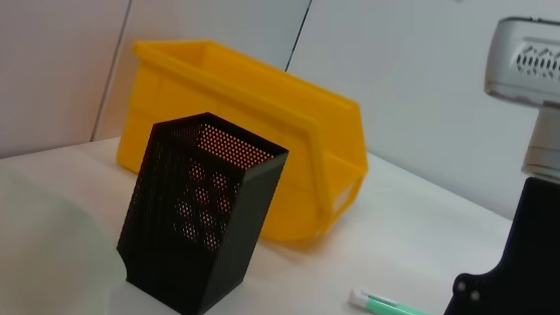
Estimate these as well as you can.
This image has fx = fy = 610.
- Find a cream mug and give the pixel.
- No cream mug in view.
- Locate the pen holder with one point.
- (197, 213)
